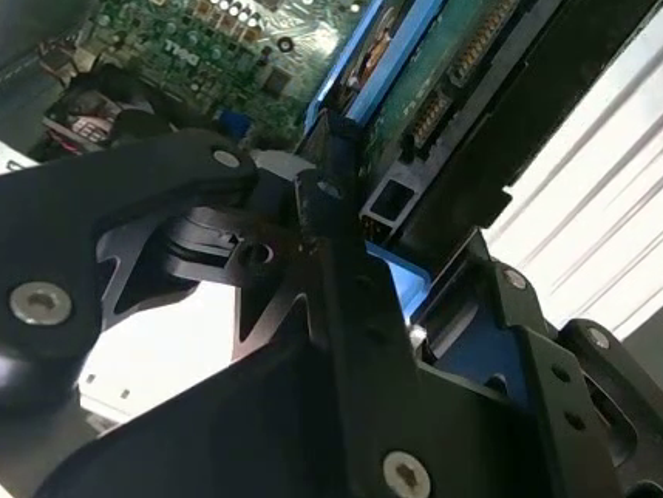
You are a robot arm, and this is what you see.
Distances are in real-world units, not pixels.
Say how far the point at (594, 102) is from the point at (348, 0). 0.204 m
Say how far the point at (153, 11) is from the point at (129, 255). 0.378 m
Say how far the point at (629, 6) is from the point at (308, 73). 0.352 m
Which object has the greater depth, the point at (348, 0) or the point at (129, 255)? The point at (348, 0)
